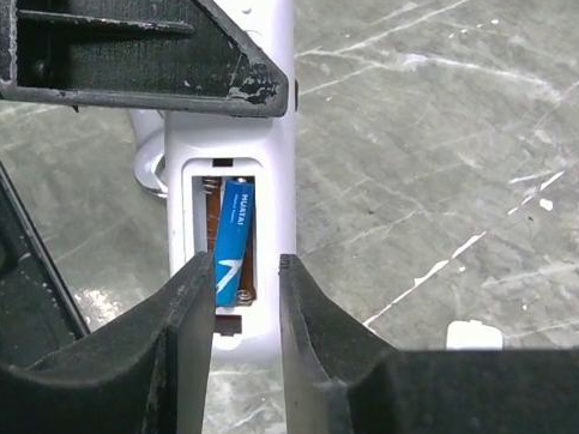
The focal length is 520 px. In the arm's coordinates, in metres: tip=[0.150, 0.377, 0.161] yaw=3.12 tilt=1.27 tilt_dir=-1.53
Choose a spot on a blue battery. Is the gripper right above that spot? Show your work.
Blue battery: pixel (239, 191)
Spot straight below the gripper: (262, 284)
Error right in the picture: about -0.005 m
Error up in the picture: about 0.028 m
Picture right, in the arm's axes = (cos(yaw), sin(yaw)) = (cos(3.12), sin(3.12)) = (-1.000, 0.022)
Picture up, in the arm's axes = (-sin(yaw), cos(yaw)) = (-0.022, -1.000)
Move = error right * picture right + error up * picture up = -0.005 * (-1.000, 0.022) + 0.028 * (-0.022, -1.000) = (0.004, -0.028) m
New position = tip + move = (0.150, 0.377) + (0.004, -0.028) = (0.154, 0.349) m
Length of the move = sqrt(0.004^2 + (-0.028)^2) = 0.028 m
Lined up (within 0.02 m)? 0.028 >= 0.02, so no
